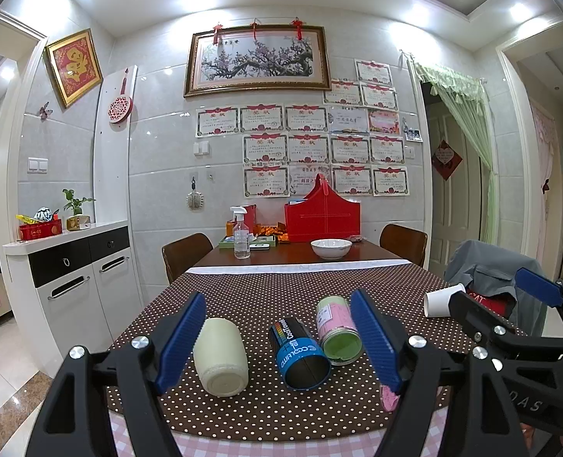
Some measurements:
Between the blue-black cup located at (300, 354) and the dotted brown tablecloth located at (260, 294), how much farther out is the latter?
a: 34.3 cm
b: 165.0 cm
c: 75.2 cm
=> a
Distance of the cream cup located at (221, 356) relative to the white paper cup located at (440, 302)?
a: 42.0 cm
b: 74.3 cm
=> a
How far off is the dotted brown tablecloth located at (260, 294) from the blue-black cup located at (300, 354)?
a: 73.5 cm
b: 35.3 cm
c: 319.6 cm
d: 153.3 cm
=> b
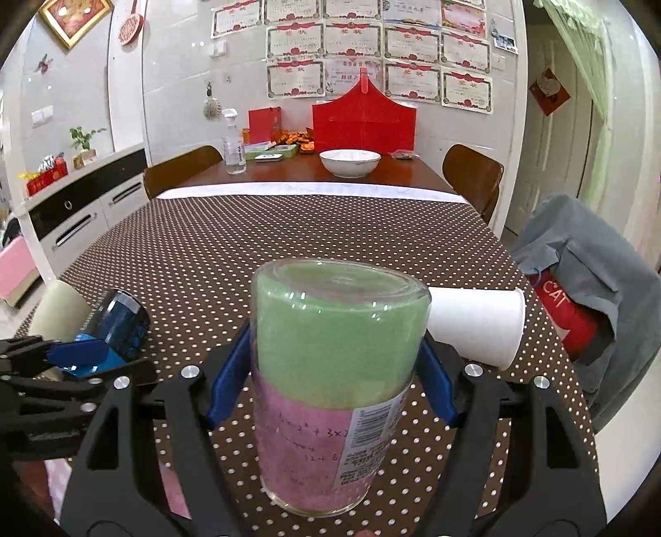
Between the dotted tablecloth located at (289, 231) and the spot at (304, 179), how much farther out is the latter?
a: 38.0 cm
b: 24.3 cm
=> b
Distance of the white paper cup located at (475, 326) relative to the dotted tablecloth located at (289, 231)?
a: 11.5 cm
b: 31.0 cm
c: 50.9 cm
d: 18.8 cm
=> b
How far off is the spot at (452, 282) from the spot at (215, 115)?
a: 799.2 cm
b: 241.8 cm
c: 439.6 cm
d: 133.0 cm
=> d
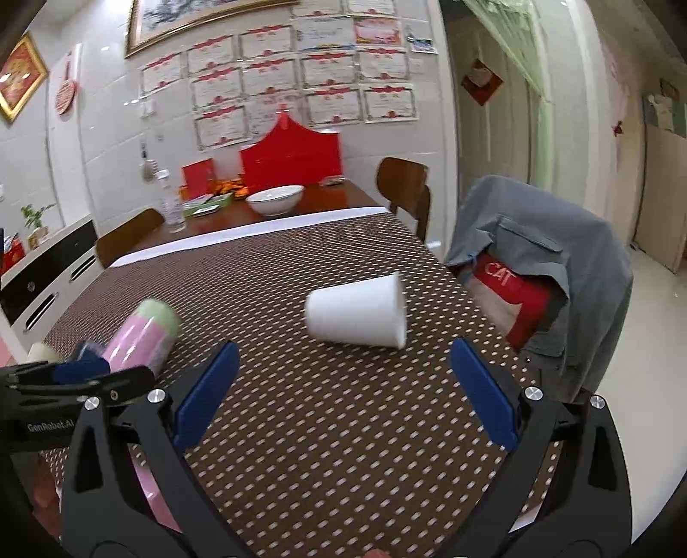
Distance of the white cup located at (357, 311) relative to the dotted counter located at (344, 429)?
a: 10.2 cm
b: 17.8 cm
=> a
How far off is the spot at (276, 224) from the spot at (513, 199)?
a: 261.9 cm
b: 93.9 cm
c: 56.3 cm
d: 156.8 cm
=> c
